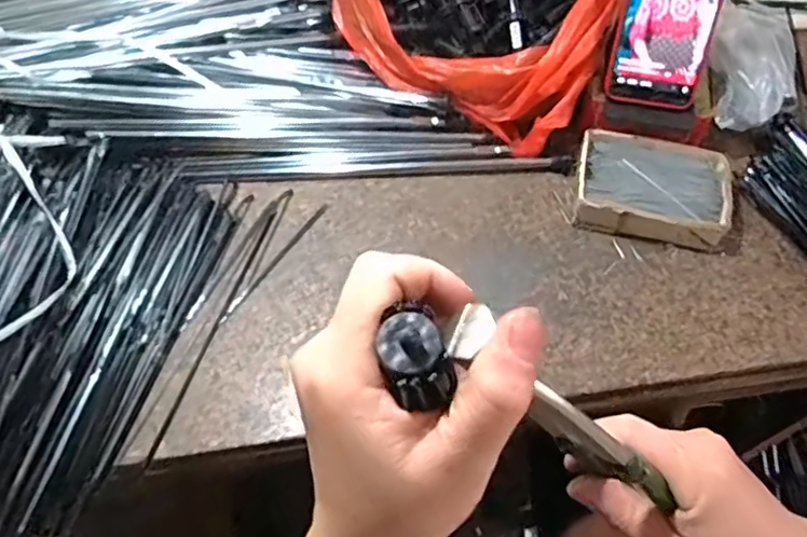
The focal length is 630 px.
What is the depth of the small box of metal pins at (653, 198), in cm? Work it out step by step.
Edges: (578, 176), (734, 206)
Physical size ≈ 14.2 cm
Size in pixels = sqrt((734 - 578)^2 + (206 - 176)^2) = 159 px
Depth = focal length * physical size / size in pixels = 630 * 14.2 / 159 = 56.3 cm
